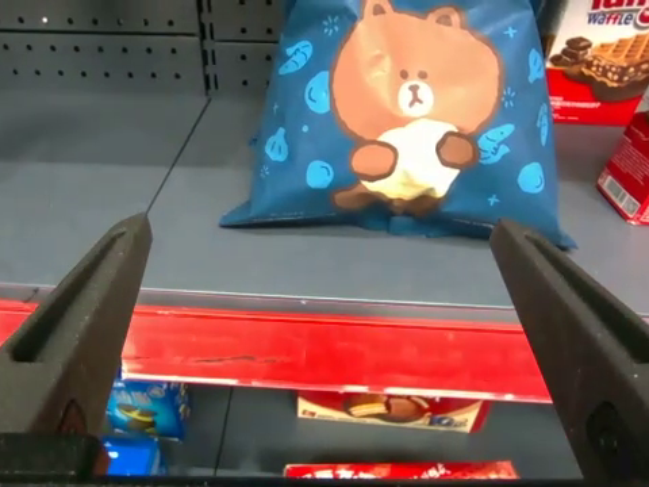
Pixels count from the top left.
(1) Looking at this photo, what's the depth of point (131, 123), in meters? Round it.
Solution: Around 0.40 m.
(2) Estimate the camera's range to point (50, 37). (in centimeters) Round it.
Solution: I'd estimate 45 cm.
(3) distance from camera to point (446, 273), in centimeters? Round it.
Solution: It's about 25 cm away.
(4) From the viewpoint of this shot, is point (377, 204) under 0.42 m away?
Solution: yes
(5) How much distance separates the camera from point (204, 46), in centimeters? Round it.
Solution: Roughly 47 cm from the viewpoint.
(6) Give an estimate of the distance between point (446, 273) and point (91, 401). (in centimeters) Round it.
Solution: About 20 cm, straight-line.
